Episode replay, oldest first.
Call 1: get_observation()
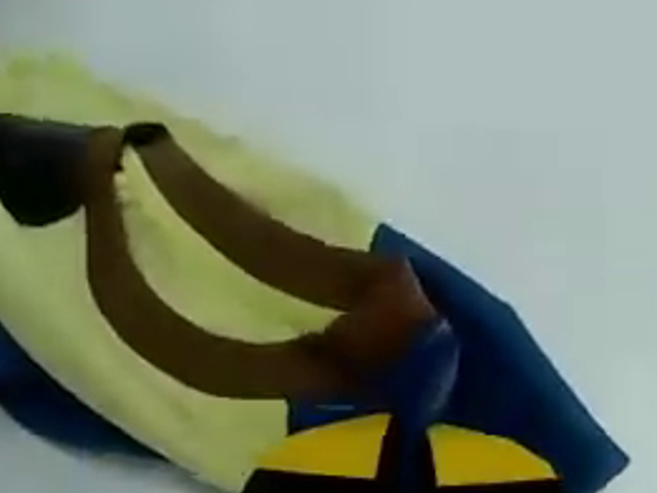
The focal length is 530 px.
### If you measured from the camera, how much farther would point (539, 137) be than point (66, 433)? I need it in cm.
It's 2.9 centimeters farther away.

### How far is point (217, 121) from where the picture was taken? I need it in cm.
I'd estimate 24.1 centimeters.

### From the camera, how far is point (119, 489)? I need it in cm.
Somewhere near 16.1 centimeters.

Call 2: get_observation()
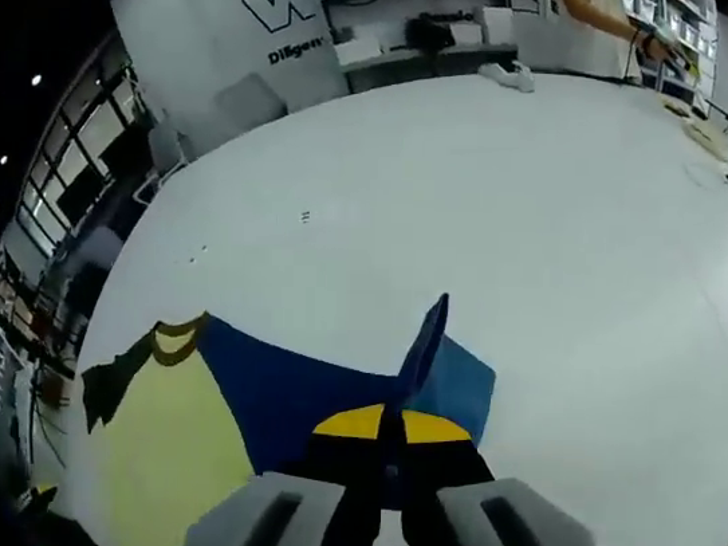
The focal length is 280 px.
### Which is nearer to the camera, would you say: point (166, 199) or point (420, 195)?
Point (420, 195).

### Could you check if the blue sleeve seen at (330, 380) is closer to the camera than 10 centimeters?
No.

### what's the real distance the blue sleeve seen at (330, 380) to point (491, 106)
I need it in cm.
~61.0 centimeters

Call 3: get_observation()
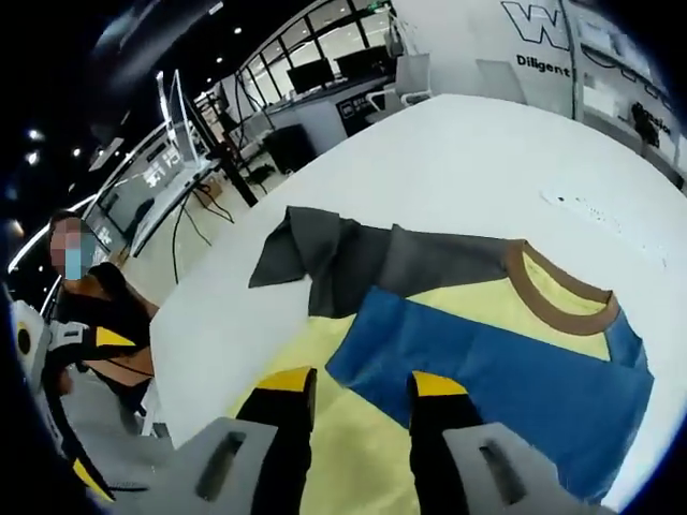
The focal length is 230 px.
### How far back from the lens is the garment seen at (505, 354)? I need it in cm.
Approximately 13.7 centimeters.

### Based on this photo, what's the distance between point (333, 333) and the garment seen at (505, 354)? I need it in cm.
Close to 14.8 centimeters.

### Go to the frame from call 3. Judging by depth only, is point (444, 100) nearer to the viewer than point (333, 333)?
No.

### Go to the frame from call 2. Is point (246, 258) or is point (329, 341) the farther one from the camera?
Farther: point (246, 258)

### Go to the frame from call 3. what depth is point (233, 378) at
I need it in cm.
Around 19.8 centimeters.

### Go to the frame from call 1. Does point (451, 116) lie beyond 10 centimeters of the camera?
Yes.

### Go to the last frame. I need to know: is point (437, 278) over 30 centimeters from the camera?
No.

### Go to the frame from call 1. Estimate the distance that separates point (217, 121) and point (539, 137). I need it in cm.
That's roughly 14.5 centimeters.

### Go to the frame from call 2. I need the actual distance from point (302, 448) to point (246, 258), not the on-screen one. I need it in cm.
I'd say 27.4 centimeters.

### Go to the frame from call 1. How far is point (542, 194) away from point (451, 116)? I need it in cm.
Close to 5.4 centimeters.

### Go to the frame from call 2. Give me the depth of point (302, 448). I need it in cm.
About 20.3 centimeters from the camera.

